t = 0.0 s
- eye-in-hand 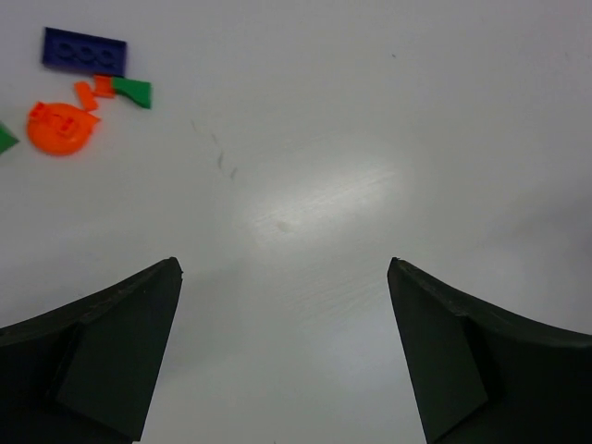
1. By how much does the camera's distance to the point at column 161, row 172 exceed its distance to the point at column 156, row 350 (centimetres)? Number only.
20.2
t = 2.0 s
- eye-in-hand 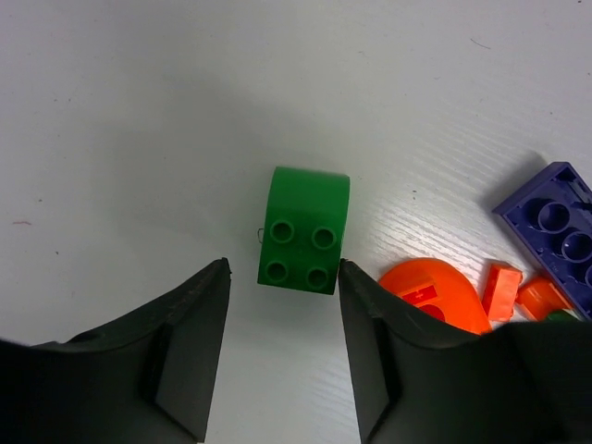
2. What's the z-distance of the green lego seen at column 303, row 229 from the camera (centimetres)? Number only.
13.5
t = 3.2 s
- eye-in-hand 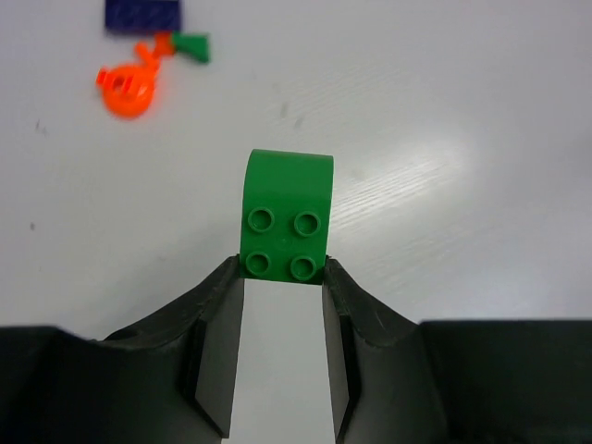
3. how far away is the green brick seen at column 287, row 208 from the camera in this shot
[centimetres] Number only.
13.2
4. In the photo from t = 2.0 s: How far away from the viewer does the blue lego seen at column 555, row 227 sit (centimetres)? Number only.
14.5
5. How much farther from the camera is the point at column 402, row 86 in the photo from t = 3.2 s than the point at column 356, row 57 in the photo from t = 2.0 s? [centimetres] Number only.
18.9
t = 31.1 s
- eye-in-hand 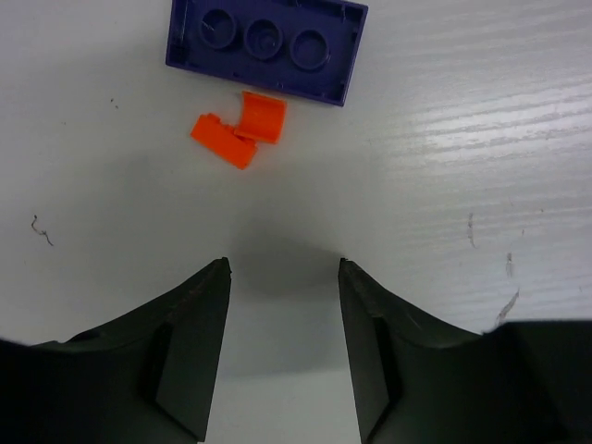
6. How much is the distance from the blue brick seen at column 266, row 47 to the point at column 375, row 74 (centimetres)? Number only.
4.0
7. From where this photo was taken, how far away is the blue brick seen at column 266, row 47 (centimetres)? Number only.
12.5
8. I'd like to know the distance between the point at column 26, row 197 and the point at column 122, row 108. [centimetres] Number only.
6.3
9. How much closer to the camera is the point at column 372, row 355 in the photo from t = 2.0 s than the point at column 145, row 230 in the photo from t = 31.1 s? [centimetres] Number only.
7.6
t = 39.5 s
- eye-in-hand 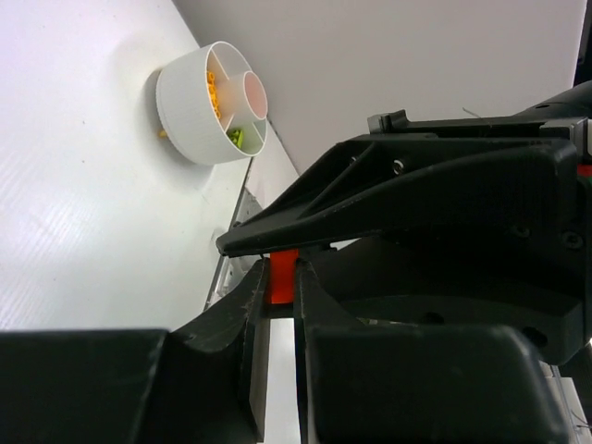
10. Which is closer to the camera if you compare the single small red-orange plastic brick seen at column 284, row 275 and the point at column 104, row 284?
single small red-orange plastic brick seen at column 284, row 275
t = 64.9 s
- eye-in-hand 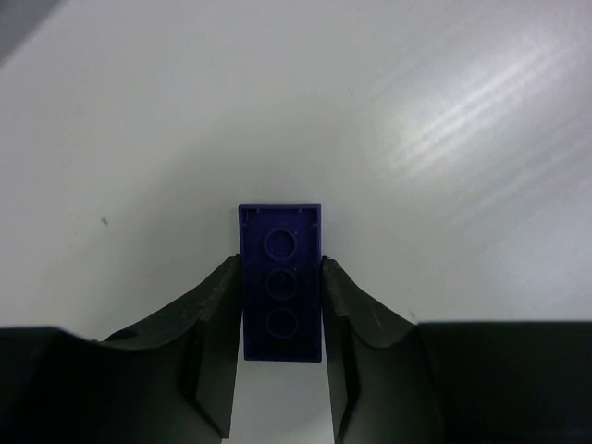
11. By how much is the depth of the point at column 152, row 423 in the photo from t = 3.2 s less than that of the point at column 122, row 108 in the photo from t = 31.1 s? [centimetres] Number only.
8.2
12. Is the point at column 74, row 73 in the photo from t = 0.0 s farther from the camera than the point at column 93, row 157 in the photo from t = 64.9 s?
yes
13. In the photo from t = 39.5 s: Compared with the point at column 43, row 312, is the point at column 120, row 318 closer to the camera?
no
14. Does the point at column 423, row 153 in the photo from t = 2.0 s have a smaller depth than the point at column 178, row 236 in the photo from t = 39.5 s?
yes
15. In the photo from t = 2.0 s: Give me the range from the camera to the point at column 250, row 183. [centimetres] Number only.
15.8
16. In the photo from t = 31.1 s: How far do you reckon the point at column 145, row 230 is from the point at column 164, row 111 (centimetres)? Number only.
5.2
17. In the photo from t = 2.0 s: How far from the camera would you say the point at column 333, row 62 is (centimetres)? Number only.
14.9
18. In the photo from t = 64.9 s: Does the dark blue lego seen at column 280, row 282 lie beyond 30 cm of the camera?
no
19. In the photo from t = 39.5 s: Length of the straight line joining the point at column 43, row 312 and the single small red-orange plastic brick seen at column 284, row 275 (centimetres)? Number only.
26.7
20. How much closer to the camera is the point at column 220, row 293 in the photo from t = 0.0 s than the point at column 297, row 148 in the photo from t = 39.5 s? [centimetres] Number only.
48.7
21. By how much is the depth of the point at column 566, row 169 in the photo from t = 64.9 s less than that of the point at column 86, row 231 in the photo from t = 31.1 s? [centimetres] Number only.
2.4
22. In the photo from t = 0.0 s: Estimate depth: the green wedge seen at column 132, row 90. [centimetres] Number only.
31.7
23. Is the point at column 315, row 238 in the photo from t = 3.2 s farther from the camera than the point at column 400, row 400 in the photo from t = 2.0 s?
yes
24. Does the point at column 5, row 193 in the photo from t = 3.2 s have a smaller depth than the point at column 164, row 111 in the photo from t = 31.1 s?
no
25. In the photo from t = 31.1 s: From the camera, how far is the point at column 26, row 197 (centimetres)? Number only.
15.9
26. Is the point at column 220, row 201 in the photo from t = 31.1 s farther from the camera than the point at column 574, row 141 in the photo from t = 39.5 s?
yes
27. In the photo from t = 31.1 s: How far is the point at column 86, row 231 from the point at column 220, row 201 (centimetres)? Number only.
6.5
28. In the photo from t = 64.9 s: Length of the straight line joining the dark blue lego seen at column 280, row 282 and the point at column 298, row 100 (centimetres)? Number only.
7.2
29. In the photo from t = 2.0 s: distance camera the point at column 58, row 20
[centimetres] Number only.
15.2
